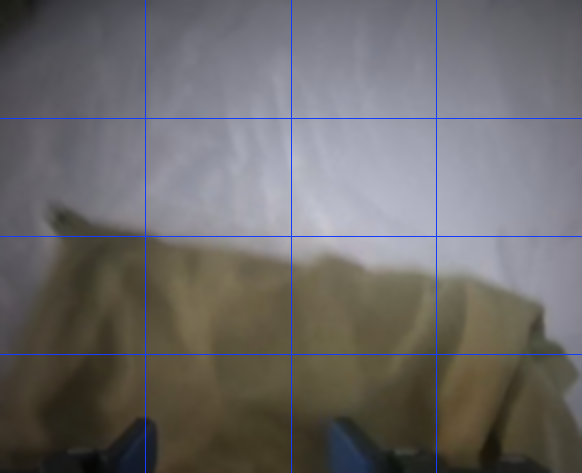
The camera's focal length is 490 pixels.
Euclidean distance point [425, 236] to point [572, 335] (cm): 8.9
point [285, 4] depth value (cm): 36.3
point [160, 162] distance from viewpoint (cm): 30.5
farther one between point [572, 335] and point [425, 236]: point [425, 236]
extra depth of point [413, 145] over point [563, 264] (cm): 5.3
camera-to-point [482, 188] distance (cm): 24.6
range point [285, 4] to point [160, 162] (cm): 17.1
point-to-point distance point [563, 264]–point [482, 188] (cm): 5.8
